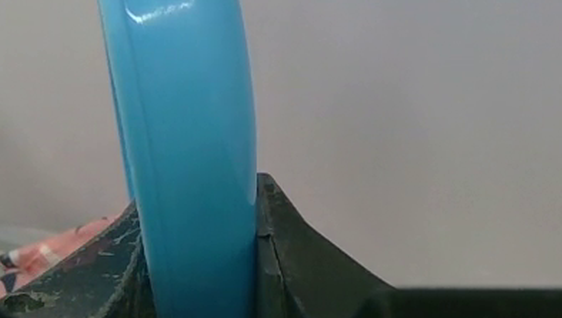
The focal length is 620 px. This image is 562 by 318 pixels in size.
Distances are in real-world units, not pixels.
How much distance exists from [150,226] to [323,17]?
0.450m

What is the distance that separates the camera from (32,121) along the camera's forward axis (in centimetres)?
71.3

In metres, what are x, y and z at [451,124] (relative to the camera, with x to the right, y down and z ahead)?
(0.146, -0.031, 0.545)

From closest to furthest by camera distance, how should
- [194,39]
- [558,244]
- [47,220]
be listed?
[194,39]
[558,244]
[47,220]

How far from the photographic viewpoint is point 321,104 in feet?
1.882

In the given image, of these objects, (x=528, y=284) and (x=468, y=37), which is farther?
(x=528, y=284)

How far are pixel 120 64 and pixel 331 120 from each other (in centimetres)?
50.3

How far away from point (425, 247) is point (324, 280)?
0.577 metres

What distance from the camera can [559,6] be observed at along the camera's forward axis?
1.496 feet

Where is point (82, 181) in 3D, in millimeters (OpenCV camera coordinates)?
(-246, 28, 751)

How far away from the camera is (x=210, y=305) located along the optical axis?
0.096 meters

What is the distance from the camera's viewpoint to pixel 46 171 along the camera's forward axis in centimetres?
76.1

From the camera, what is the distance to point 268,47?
0.553 metres

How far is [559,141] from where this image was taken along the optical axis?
1.720ft

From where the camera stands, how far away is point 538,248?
0.599m

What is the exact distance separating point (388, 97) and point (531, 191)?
15.0cm

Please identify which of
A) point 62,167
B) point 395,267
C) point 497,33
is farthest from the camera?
point 62,167

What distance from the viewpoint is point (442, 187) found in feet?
1.930

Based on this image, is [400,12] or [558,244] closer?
[400,12]

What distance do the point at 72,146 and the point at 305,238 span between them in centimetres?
66.7

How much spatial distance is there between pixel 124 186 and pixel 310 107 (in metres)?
0.274

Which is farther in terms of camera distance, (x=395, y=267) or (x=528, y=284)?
(x=395, y=267)

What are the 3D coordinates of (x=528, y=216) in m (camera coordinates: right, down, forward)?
(0.221, 0.050, 0.579)
